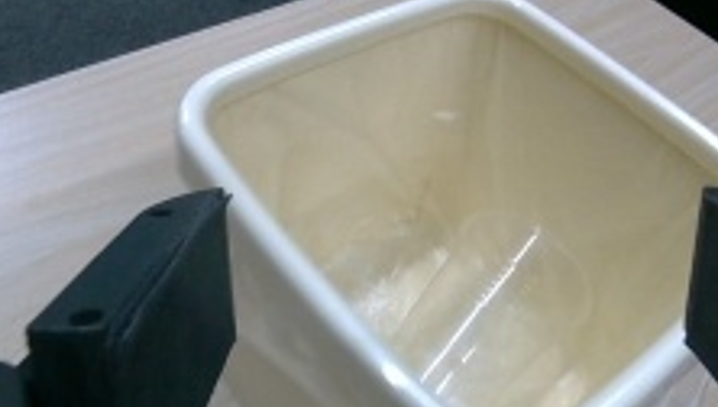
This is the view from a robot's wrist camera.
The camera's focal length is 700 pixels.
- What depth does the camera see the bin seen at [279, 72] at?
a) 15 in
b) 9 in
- b
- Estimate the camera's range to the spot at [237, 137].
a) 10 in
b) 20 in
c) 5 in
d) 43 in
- a
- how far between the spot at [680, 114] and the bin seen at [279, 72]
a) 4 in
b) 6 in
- b
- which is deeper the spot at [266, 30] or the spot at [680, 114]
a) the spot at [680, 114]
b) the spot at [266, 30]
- b
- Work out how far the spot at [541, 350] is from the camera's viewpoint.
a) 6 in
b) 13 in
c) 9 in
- b
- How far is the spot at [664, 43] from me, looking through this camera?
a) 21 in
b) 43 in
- a
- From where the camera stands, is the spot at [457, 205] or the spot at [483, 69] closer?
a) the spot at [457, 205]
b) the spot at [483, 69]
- b
